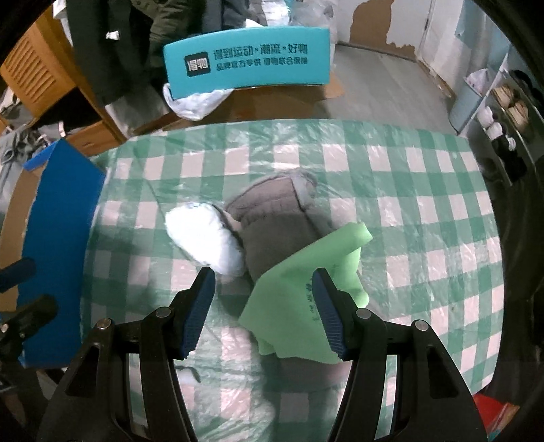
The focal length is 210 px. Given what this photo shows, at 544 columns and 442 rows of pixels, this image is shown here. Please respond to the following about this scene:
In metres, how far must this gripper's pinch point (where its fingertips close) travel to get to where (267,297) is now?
0.03

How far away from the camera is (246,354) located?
17.6 cm

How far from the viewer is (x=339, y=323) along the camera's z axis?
0.238 feet

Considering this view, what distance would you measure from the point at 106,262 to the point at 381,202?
1.122 feet

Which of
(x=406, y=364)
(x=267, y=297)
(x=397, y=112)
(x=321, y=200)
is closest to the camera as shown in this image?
(x=406, y=364)

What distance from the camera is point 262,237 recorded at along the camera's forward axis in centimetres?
16.9

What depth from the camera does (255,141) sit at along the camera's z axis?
9.61 inches

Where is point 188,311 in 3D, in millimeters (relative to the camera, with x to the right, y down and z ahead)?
(-31, 38, 77)

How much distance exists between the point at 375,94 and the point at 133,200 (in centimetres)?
107.4

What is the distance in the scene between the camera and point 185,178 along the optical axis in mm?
245

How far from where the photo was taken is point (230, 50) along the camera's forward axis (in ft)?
1.00

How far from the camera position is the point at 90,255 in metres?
0.21

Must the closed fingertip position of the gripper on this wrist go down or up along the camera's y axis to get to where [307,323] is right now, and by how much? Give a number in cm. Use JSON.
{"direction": "down", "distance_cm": 4.0}

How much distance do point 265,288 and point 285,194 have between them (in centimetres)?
7.7

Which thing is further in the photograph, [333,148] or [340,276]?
[333,148]

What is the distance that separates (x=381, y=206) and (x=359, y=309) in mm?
177

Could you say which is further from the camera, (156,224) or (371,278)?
(156,224)

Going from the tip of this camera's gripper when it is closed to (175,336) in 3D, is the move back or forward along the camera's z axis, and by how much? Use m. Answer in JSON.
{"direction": "back", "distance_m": 0.064}

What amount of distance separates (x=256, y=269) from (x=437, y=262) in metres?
0.21

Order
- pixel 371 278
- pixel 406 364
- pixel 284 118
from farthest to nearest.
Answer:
pixel 284 118 → pixel 371 278 → pixel 406 364

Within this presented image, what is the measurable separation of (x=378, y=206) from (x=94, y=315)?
37.2cm

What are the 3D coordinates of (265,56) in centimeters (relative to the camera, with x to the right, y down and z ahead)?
(0.5, -32.0, 32.1)

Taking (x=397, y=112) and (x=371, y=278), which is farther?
(x=397, y=112)

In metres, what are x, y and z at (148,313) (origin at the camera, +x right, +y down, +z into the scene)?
(-0.129, 0.104, 0.192)

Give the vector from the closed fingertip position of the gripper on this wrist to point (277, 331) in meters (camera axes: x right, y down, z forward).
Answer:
(0.010, 0.052, 0.020)

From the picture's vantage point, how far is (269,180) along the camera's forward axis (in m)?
0.17

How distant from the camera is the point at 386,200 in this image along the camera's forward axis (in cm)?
21.5
